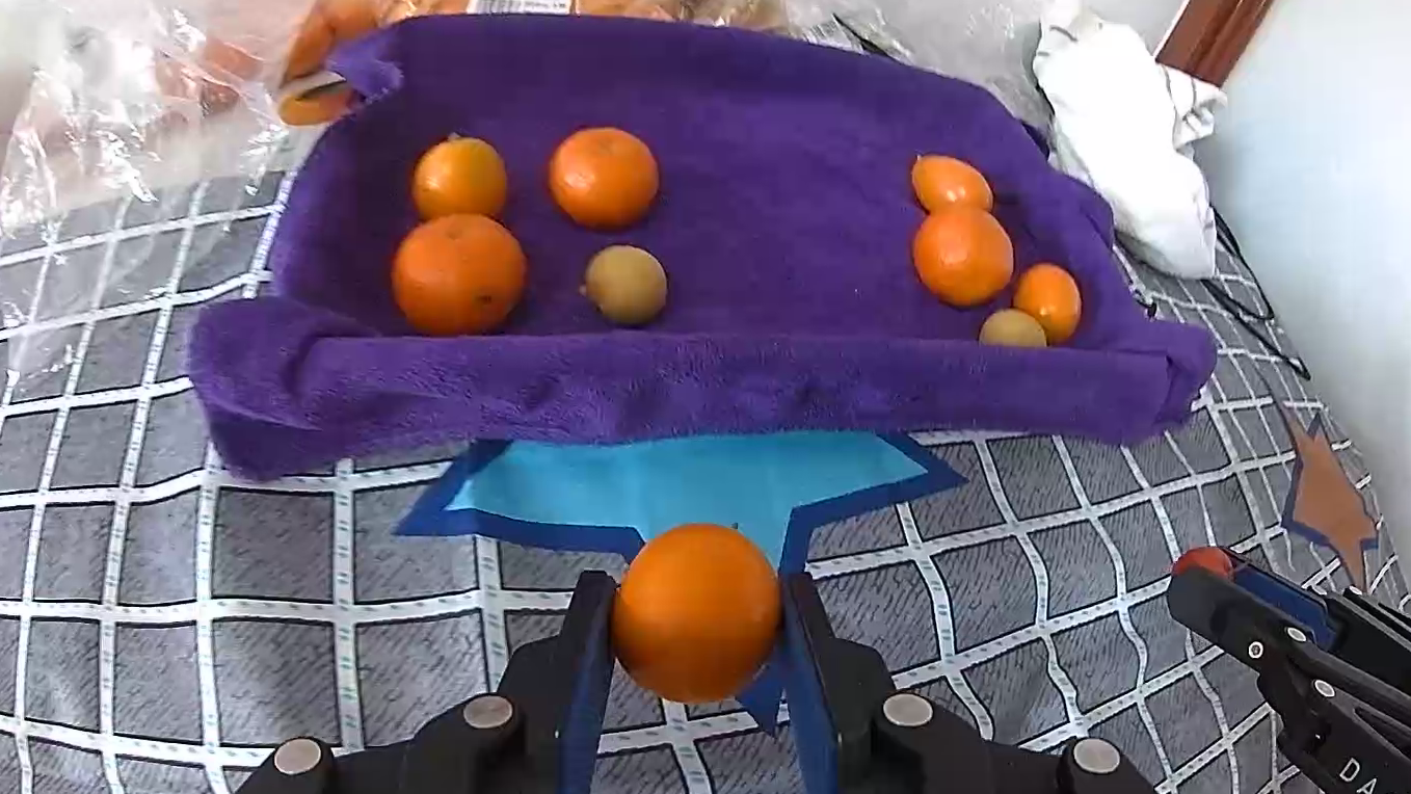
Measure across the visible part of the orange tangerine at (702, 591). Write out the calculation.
Physical span ≈ 3.2 cm
Edges: (676, 701), (718, 526)
Apparent span = √((718 − 676)² + (701 − 526)²) = 180 px
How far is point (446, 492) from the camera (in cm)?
16.9
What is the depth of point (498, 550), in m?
0.163
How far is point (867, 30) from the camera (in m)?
0.315
